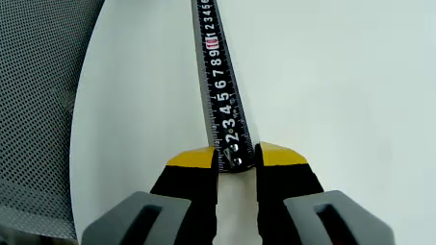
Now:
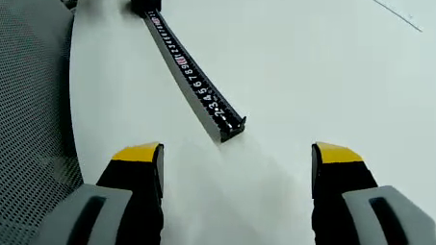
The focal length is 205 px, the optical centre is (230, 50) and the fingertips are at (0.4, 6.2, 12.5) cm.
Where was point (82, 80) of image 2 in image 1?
[102, 39]
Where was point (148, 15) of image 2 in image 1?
out of view
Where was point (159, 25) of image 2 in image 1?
out of view
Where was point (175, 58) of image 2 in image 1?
[206, 37]
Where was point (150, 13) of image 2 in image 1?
out of view
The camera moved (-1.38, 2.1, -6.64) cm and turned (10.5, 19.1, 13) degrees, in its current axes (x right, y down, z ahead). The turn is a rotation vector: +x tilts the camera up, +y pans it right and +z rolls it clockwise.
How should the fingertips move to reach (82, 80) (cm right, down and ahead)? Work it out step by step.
Same point in image 1: (102, 39)
Lens distortion: too large to triangulate
Depth ≈ 20.9 cm
Right of the camera ≈ -18.8 cm
Down from the camera ≈ 3.8 cm
Offset = (right, down, depth) − fingertips = (-18.8, 3.8, 20.9) − (0.4, 6.2, 12.5) = (-19.2, -2.4, 8.4) cm
Between the fingers? no
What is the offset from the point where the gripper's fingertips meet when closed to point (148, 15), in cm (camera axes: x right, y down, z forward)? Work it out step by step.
Same point in image 1: out of view, so can't triangulate
Depth ≈ 29.4 cm
Right of the camera ≈ -12.5 cm
Down from the camera ≈ -5.3 cm
Offset = (right, down, depth) − fingertips = (-12.5, -5.3, 29.4) − (0.4, 6.2, 12.5) = (-12.9, -11.5, 16.9) cm
Between the fingers? no
